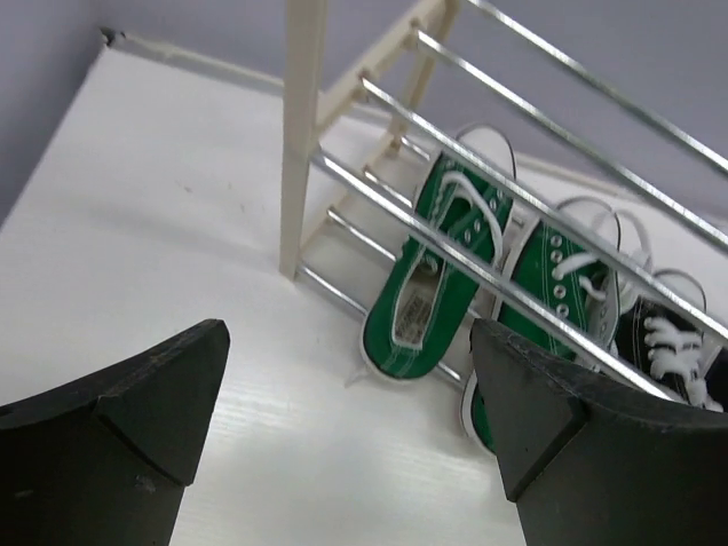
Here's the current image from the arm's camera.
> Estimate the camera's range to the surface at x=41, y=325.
35.0 centimeters
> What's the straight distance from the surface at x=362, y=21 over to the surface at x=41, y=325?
36.2 centimeters
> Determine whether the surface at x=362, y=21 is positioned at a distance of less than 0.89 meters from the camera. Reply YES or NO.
YES
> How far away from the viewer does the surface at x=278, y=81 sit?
47.2 centimeters
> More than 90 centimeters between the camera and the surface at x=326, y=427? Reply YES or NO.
NO
